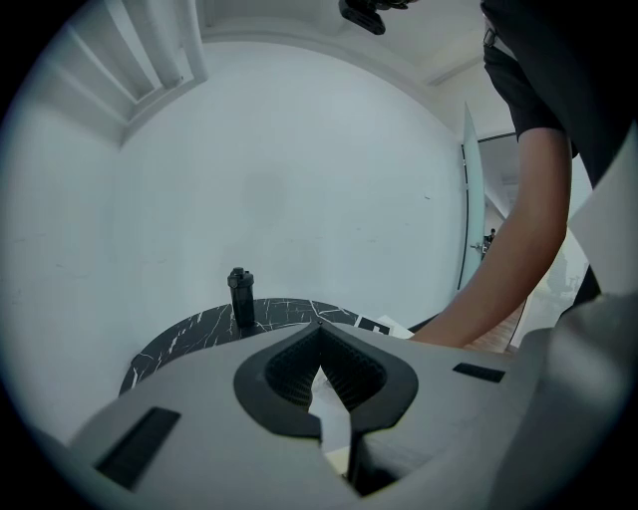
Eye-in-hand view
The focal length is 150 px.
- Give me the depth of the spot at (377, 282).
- Approximately 44.1 in
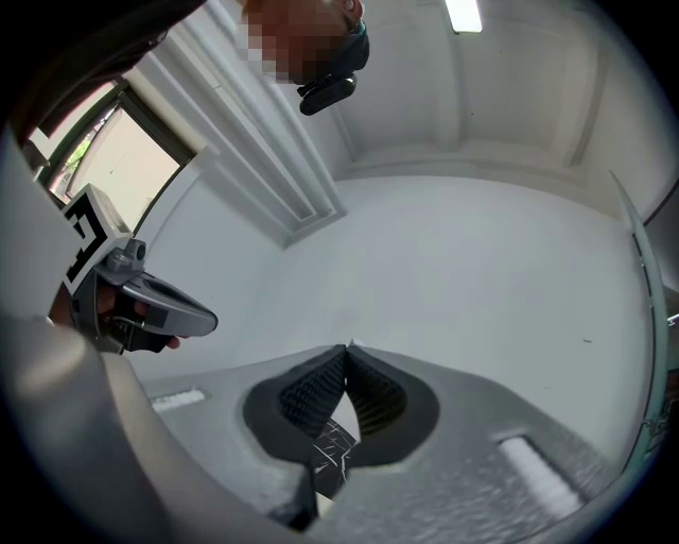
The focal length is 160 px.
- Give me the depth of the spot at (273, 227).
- Approximately 56.8 in
